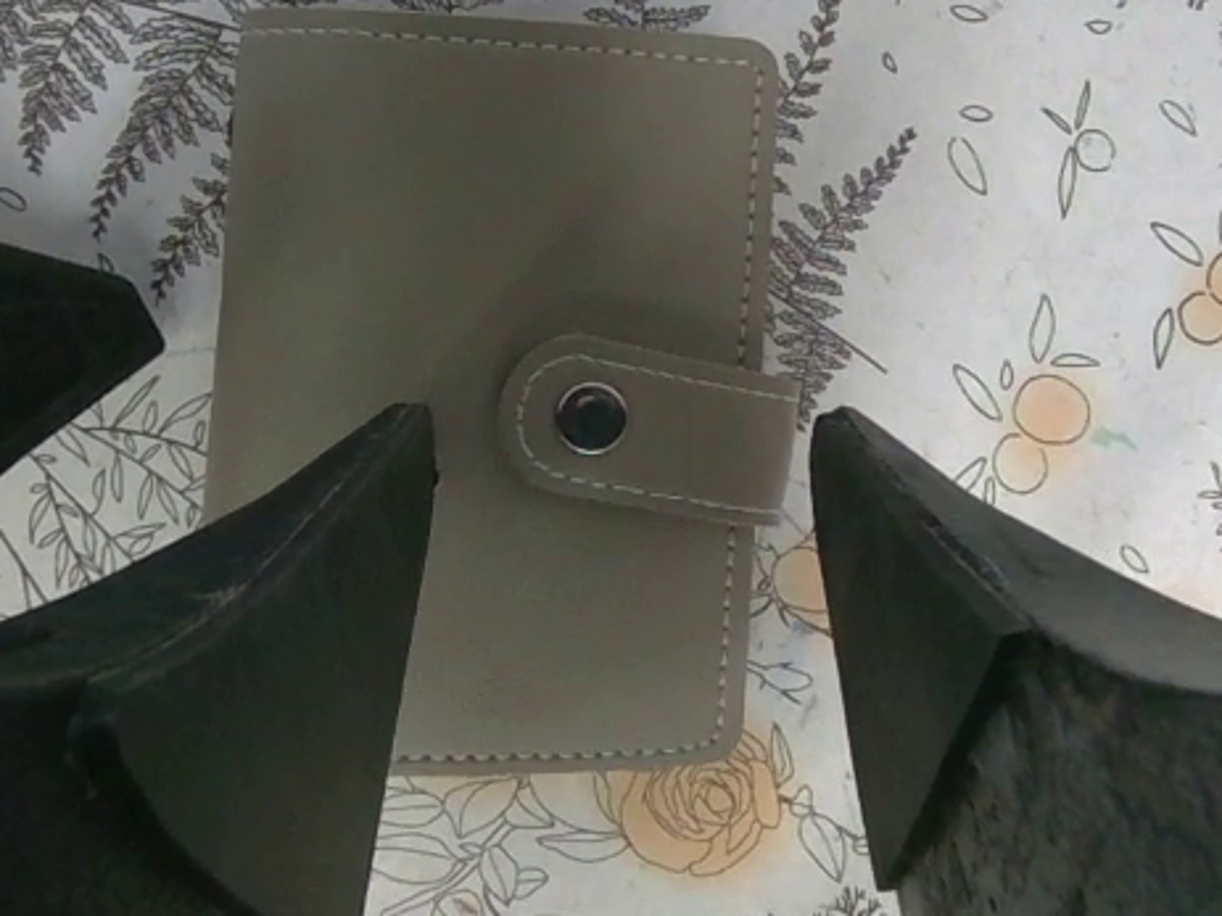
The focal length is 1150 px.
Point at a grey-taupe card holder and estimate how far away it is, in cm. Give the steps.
Location: (502, 178)
Edge pixels: (479, 772), (531, 21)
Size in the image = √((531 − 479)² + (772 − 21)²) = 753 px
Physical size ≈ 10.5 cm
Depth = focal length × physical size / size in the image = 1150 × 10.5 / 753 = 16.0 cm
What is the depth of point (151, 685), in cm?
6.3
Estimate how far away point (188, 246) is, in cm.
16.9
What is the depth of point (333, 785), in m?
0.101
